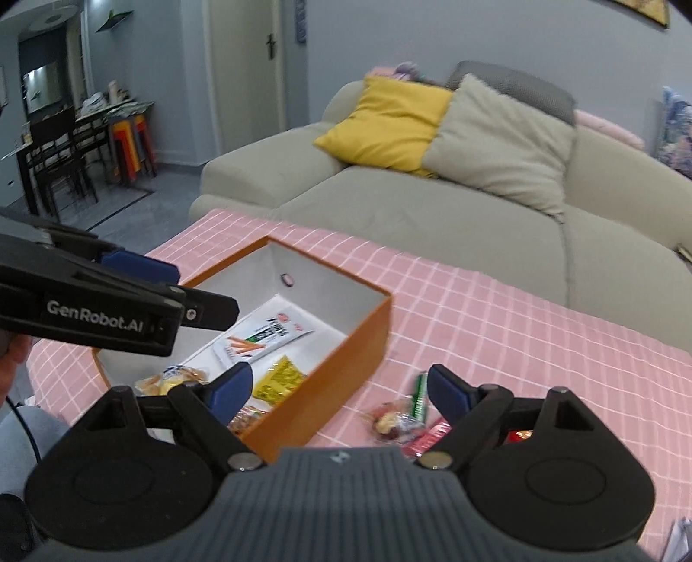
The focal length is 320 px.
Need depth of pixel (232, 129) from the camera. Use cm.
227.0 centimeters.
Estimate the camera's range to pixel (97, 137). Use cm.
218.0 centimeters.
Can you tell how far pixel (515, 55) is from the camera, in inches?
34.6 inches.
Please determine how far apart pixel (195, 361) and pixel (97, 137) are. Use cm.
317.0 centimeters.
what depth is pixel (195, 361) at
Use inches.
16.5 inches.
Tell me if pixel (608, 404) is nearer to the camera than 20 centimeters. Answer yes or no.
No.
